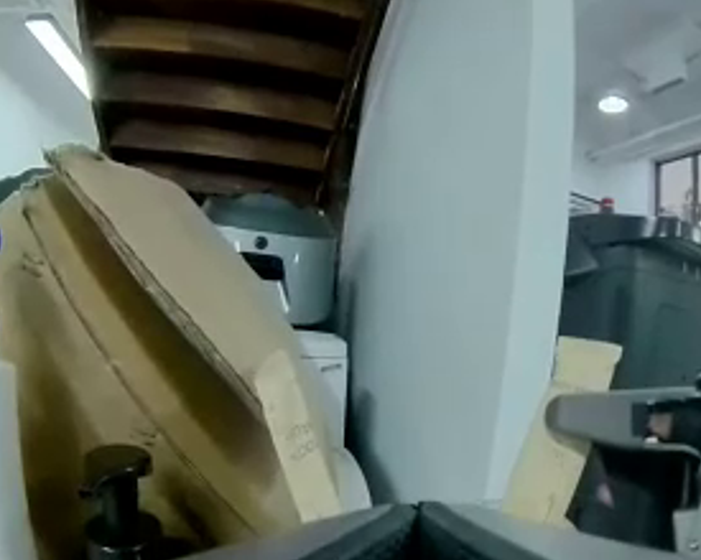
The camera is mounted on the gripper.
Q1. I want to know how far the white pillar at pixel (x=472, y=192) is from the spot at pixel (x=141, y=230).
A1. 0.624 metres.

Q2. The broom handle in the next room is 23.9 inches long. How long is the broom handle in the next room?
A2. The broom handle is 23.9 inches long.

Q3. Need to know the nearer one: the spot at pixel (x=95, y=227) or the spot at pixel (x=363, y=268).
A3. The spot at pixel (x=95, y=227).

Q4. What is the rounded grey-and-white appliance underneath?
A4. It is under the dark wooden stairs.

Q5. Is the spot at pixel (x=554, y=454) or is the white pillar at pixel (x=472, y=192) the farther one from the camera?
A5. The white pillar at pixel (x=472, y=192).

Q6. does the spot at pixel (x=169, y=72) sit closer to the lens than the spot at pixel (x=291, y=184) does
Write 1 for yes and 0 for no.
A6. 1

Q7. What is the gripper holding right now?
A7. Nothing that can be seen.

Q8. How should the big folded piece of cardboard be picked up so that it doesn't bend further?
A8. Grip it by a firm edge and support it from below as you lift it slowly.

